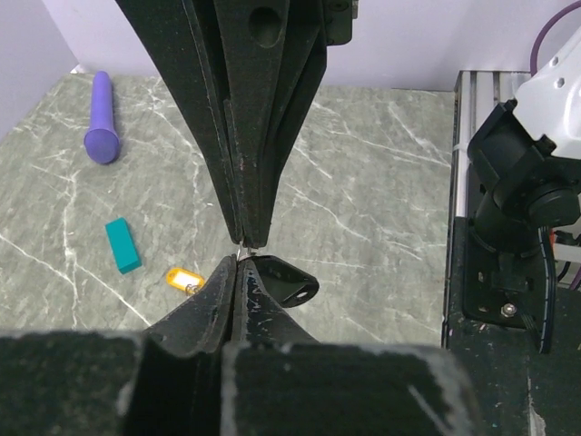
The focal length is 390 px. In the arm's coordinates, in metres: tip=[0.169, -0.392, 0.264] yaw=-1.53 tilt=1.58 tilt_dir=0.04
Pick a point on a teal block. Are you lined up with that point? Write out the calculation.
Teal block: at (119, 235)
Where the gripper would land if lowered vertically: (295, 422)
Gap right in the picture: about -0.202 m
Gap up in the picture: about 0.207 m
Picture right, in the arm's axes = (cos(yaw), sin(yaw)) = (cos(-1.53), sin(-1.53)) = (0.041, -0.999)
Picture up, in the arm's axes = (-sin(yaw), cos(yaw)) = (0.999, 0.041)
Move = gap right * picture right + gap up * picture up = -0.202 * (0.041, -0.999) + 0.207 * (0.999, 0.041) = (0.199, 0.210) m
New position = tip + move = (0.169, -0.392) + (0.199, 0.210) = (0.368, -0.182) m
Length of the move = sqrt(0.199^2 + 0.210^2) = 0.289 m
Lined up (within 0.02 m)? 0.289 >= 0.02, so no
